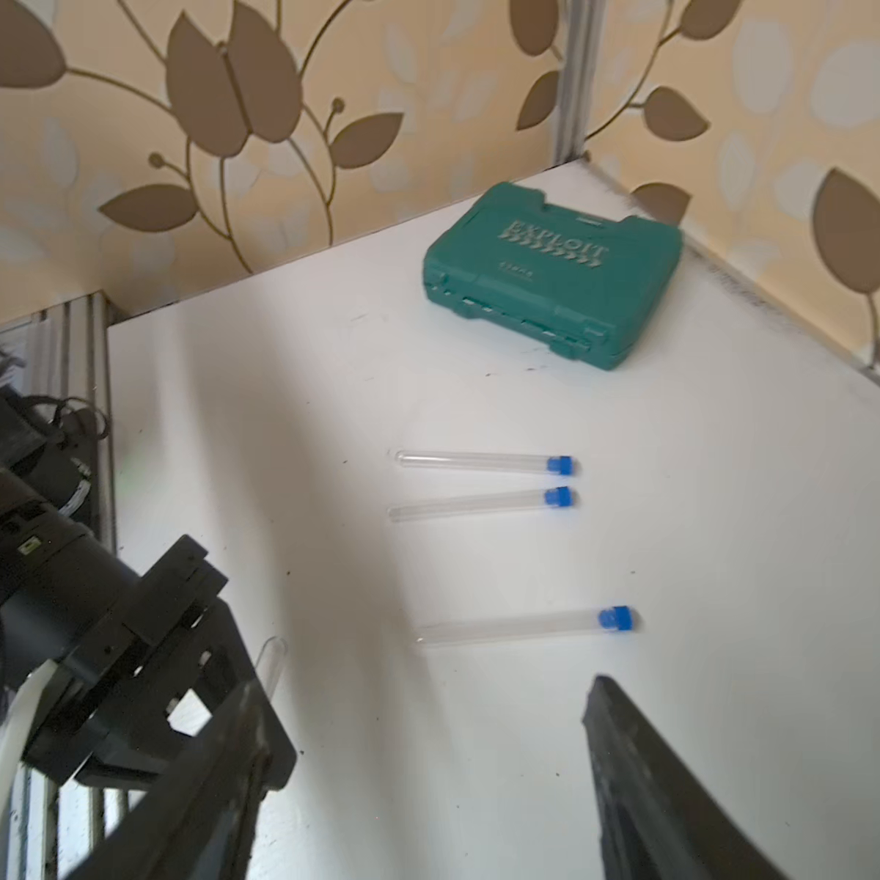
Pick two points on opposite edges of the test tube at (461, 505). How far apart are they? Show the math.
Physical size ≈ 16.3 cm
Edge pixels: (388, 512), (573, 496)
Size in the image = sqrt((573 - 388)^2 + (512 - 496)^2) = 186 px
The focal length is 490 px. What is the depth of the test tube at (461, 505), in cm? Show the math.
Depth = focal length * physical size / size in the image = 490 * 16.3 / 186 = 42.9 cm
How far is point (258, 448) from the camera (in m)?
0.502
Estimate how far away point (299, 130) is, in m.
0.638
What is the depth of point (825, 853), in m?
0.287
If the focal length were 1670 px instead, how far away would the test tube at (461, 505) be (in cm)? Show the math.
Depth = focal length * physical size / size in the image = 1670 * 16.3 / 186 = 146.3 cm
